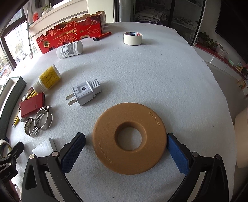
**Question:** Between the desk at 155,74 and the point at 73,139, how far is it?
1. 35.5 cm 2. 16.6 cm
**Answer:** 2. 16.6 cm

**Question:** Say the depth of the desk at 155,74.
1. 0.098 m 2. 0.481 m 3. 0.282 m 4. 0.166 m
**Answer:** 4. 0.166 m

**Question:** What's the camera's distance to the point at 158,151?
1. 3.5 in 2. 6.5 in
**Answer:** 1. 3.5 in

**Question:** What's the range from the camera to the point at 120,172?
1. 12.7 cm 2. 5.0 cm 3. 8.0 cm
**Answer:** 3. 8.0 cm

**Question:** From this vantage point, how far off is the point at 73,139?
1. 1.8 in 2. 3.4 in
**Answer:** 2. 3.4 in

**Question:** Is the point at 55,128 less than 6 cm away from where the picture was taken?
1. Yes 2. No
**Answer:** 2. No

